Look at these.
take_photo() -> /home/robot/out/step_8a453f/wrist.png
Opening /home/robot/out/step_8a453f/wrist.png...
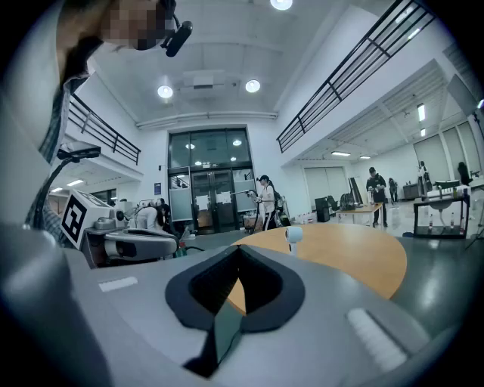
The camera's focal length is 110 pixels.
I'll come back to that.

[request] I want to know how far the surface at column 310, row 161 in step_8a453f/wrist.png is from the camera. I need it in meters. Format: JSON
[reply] {"estimate_m": 4.05}
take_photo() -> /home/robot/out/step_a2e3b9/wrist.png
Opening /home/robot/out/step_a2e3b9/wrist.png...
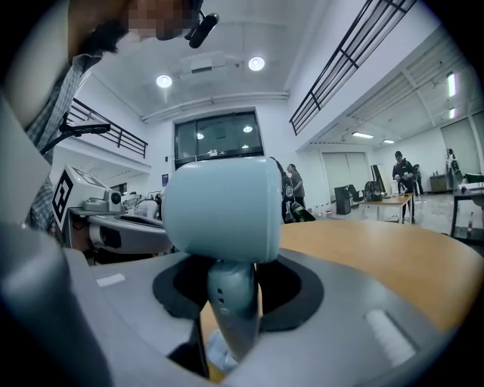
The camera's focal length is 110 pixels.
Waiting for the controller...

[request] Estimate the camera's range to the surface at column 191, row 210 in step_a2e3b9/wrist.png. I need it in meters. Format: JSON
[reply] {"estimate_m": 0.07}
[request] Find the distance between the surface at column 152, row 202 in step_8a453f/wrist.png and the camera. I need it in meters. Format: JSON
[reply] {"estimate_m": 2.74}
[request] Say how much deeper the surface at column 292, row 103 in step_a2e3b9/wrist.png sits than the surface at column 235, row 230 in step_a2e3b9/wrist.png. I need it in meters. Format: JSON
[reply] {"estimate_m": 2.83}
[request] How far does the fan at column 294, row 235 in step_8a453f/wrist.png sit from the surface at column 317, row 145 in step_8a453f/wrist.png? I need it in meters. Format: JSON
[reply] {"estimate_m": 3.01}
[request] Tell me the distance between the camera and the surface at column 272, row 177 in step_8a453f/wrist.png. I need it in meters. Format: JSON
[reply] {"estimate_m": 3.67}
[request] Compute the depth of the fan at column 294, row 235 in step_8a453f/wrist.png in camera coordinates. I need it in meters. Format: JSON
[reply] {"estimate_m": 0.31}
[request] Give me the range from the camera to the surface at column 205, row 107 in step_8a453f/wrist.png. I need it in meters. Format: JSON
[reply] {"estimate_m": 3.22}
